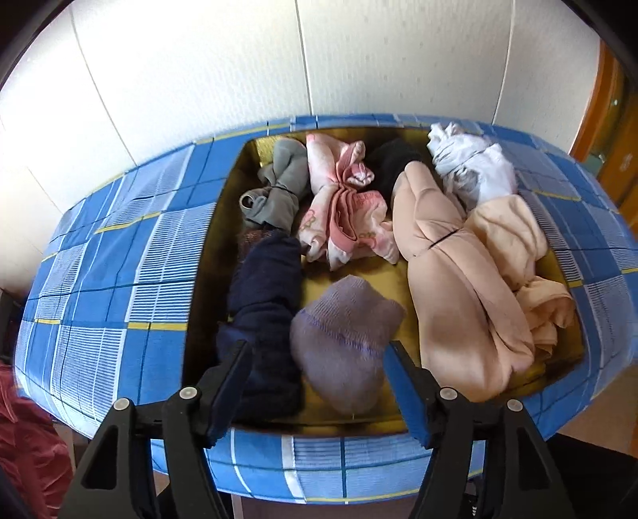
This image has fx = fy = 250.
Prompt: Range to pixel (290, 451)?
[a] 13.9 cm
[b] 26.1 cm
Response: a

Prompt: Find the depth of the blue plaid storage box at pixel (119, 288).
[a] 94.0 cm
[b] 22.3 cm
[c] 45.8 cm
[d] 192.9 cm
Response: b

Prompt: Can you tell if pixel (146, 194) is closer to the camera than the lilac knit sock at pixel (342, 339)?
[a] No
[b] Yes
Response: a

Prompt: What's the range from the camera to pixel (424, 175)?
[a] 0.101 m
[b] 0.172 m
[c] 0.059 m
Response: b

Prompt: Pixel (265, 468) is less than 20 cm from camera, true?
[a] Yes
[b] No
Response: a

